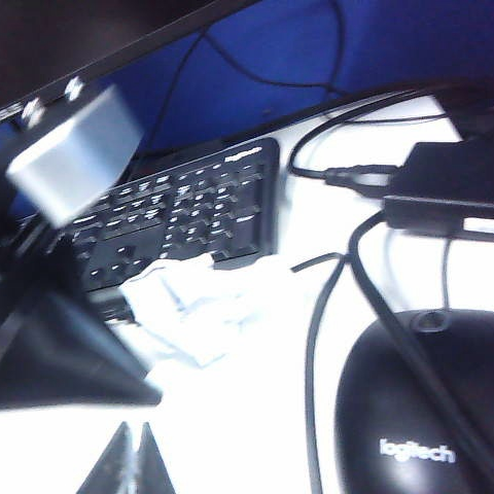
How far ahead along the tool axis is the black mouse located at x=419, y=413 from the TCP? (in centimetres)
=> 3.8
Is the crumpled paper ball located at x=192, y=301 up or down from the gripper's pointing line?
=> down
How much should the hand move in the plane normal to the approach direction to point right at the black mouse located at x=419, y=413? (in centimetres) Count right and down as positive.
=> (+8.4, +4.1)
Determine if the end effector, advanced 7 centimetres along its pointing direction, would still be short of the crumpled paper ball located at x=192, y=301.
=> yes
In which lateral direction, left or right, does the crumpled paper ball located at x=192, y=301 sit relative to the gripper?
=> right
